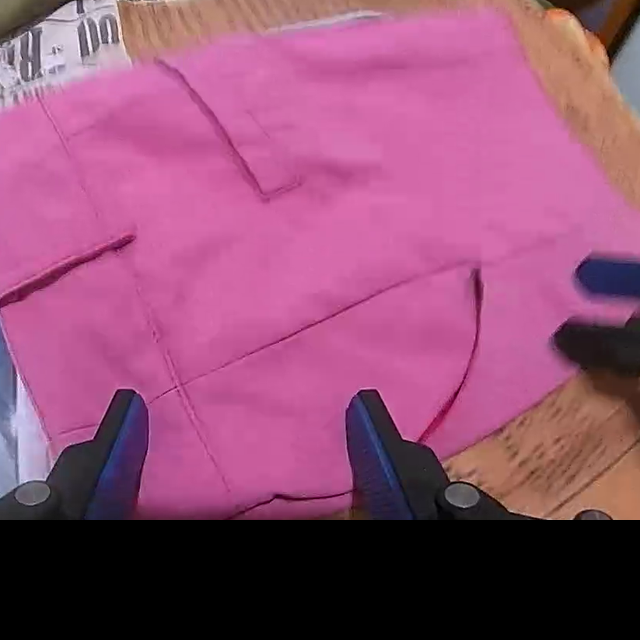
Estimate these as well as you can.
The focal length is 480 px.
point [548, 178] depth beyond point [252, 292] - 8.5 cm.
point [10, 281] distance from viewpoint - 12.2 cm.
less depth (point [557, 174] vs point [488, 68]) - Point [557, 174].
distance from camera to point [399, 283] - 15.3 cm.
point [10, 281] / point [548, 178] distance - 23.9 cm.
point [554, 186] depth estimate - 22.1 cm.
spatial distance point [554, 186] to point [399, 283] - 12.5 cm.
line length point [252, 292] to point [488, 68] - 23.3 cm.
